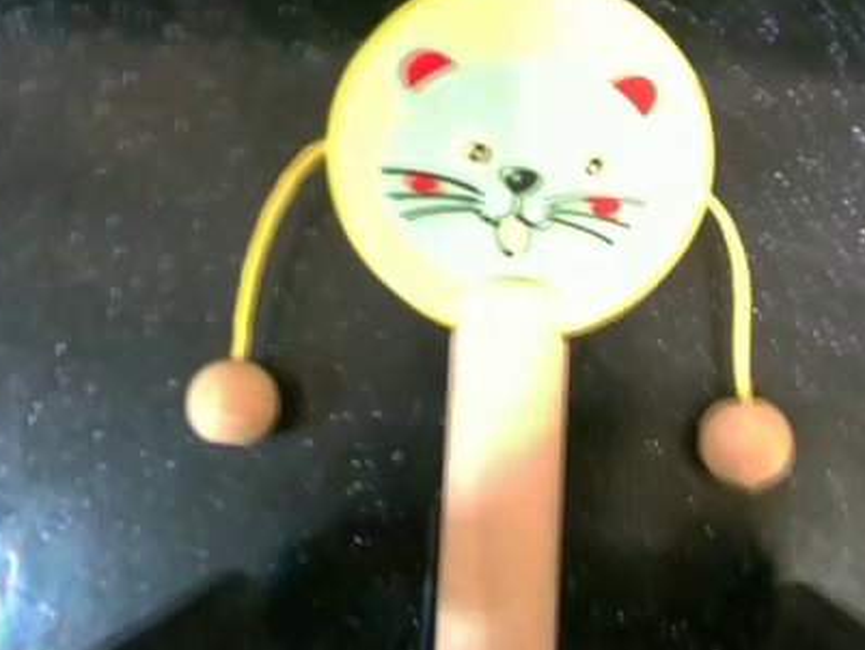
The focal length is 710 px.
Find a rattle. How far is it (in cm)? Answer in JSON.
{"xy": [512, 152], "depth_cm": 8.9}
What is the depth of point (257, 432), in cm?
9.5
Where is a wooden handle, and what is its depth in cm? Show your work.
Pixel: (507, 378)
Endpoints: (444, 516), (560, 521)
Size in the image = sqrt((560 - 444)^2 + (521 - 516)^2) = 116 px
Actual size ≈ 1.5 cm
Depth = focal length * actual size / size in the image = 710 * 1.5 / 116 = 9.2 cm
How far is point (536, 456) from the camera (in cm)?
8.9
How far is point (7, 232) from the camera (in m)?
0.101
